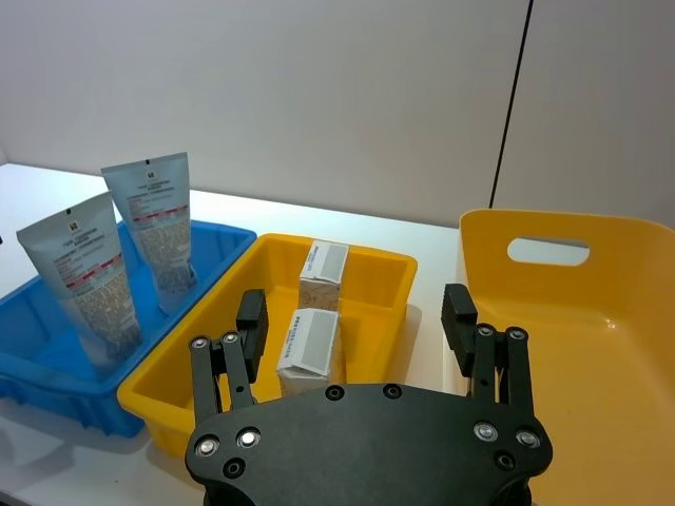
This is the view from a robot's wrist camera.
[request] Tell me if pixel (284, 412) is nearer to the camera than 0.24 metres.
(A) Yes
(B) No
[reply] A
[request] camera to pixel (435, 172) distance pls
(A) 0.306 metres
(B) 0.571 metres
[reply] B
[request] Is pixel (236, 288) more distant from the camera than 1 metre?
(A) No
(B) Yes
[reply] A
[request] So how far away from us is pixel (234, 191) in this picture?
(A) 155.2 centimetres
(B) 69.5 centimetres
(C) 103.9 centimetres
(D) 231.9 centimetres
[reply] B
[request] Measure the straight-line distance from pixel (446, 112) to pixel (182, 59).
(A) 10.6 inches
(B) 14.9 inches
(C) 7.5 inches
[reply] B
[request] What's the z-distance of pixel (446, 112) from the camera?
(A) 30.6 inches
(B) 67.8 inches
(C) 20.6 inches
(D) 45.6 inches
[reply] C
